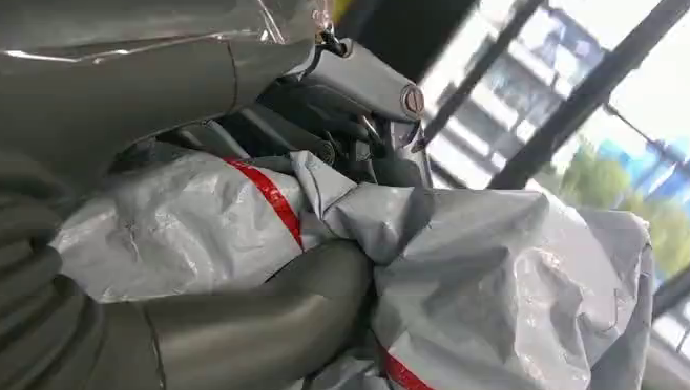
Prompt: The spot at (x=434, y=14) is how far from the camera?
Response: 0.246 m

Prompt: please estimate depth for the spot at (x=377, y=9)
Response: 0.261 m

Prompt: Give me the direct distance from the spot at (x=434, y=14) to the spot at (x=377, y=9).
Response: 0.035 m

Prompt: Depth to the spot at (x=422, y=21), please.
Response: 0.251 m

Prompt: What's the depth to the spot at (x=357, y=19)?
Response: 0.268 m

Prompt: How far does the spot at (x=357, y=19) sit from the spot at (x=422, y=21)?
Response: 0.041 m

